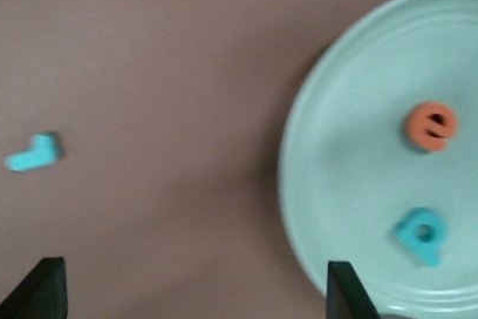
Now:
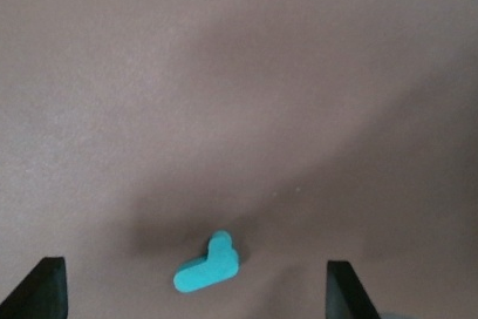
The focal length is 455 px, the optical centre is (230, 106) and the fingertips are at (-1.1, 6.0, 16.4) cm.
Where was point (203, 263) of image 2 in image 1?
[28, 152]
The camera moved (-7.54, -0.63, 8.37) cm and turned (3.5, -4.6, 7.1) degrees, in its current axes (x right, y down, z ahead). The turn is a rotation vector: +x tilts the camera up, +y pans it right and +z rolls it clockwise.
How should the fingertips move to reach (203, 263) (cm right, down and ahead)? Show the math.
Same point in image 1: (28, 152)
Lens distortion: small
Corrected for the turn = (28, 152) rotated by (-3.5, 4.6, -7.1) degrees = (77, 200)
Shift in x = 77 − 203 = -126 px
Pixels from centre = 77 − 230 = -153 px
Depth = (focal length × move right − pixels from centre × move ahead) ÷ shift = (455 × (-7.54) − (-153) × 8.37) ÷ (-126) = (-3430.7 − (-1280.61)) ÷ (-126) = -2150.09 ÷ (-126) = 17.1 cm
Right of the camera = (x − centre x) × depth ÷ focal length = (203 − 230) × 17.1 ÷ 455 = -1.0 cm
Down from the camera = (y − centre y) × depth ÷ focal length = (263 − 106) × 17.1 ÷ 455 = 5.9 cm
From the fingertips = (right, down, depth) − fingertips = (-1.0, 5.9, 17.1) − (-1.1, 6.0, 16.4) = (0.1, -0.1, 0.7) cm
Would the fingertips close on that exact spot? maybe
